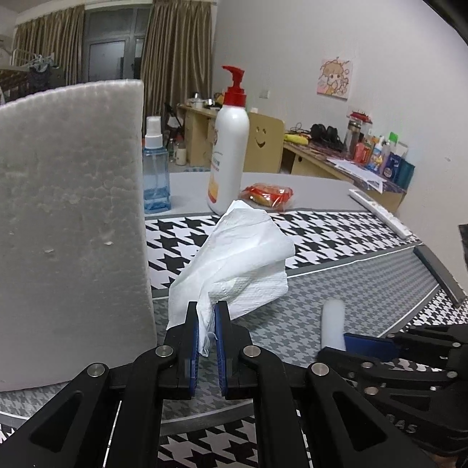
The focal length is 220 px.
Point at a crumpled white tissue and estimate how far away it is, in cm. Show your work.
Pixel: (237, 252)
Edge pixels: (195, 254), (263, 305)
Size in the image = √((263 - 195)² + (305 - 254)²) = 85 px
Physical size ≈ 5.5 cm
Depth = focal length · physical size / size in the image = 220 · 5.5 / 85 = 14.2 cm
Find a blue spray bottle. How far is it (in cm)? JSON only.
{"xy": [155, 169], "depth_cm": 26.1}
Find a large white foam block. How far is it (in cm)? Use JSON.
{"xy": [32, 234], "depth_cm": 5.5}
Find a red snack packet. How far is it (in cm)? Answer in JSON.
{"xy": [268, 194], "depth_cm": 32.8}
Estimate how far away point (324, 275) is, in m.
0.228
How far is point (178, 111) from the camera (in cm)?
288.0
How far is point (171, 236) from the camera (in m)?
0.256
